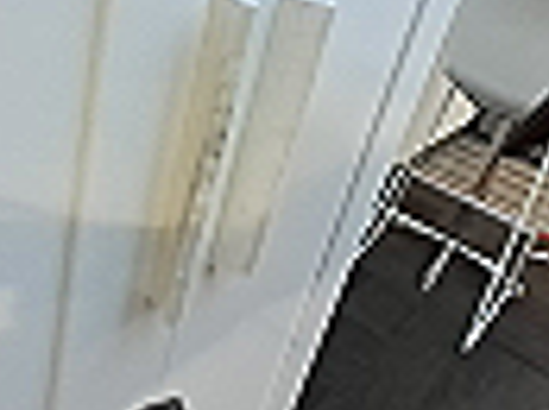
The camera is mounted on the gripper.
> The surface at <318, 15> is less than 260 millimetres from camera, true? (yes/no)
No.
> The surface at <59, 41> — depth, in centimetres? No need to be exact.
23
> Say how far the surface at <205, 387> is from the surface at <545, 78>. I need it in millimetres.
1385
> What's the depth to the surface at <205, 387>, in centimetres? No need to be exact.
58
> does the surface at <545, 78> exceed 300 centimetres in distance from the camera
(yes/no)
No.
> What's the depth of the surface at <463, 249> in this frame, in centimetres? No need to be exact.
244
